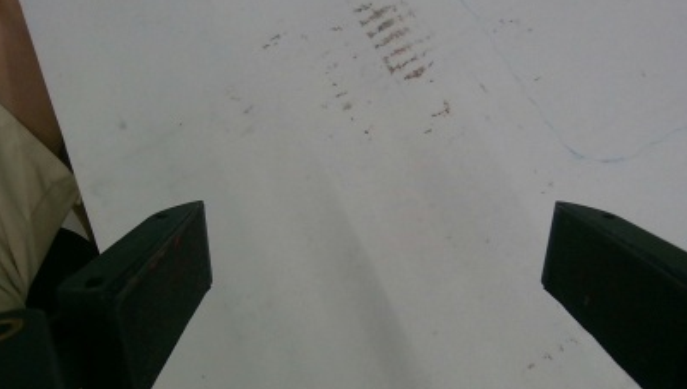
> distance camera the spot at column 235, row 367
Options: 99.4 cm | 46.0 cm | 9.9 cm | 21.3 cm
21.3 cm
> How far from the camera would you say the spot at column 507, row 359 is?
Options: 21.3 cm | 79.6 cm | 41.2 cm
21.3 cm
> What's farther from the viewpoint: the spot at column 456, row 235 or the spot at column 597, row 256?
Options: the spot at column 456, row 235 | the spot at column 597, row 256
the spot at column 456, row 235
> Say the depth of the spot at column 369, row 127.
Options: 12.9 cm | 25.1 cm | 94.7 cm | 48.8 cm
25.1 cm
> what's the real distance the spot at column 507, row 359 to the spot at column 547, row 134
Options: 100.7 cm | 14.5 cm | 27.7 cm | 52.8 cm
14.5 cm
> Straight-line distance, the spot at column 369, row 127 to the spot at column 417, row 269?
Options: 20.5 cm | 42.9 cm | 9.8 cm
9.8 cm
